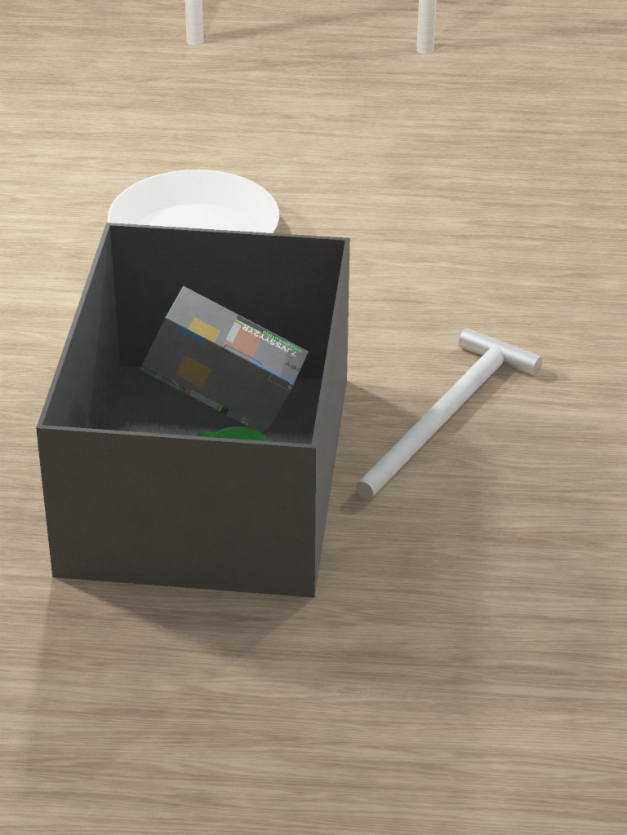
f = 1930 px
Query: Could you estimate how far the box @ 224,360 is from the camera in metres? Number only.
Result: 2.21
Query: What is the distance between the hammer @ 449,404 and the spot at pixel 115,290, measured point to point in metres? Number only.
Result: 0.44
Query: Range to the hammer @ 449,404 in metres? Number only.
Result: 2.40
